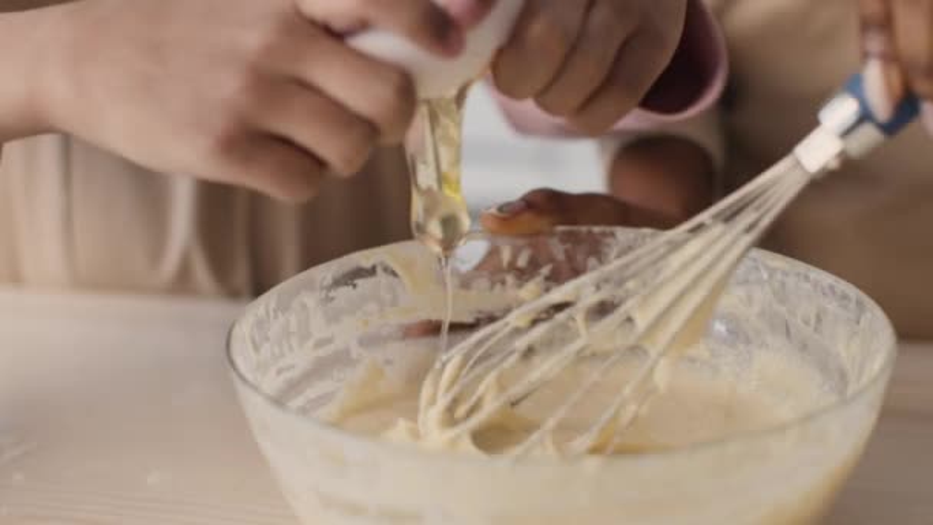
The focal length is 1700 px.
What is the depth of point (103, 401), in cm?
71.5
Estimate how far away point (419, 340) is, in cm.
69.4
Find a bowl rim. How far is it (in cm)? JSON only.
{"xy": [611, 461], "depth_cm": 52.0}
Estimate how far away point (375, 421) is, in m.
0.66
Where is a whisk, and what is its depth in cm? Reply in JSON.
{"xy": [634, 306], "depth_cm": 60.1}
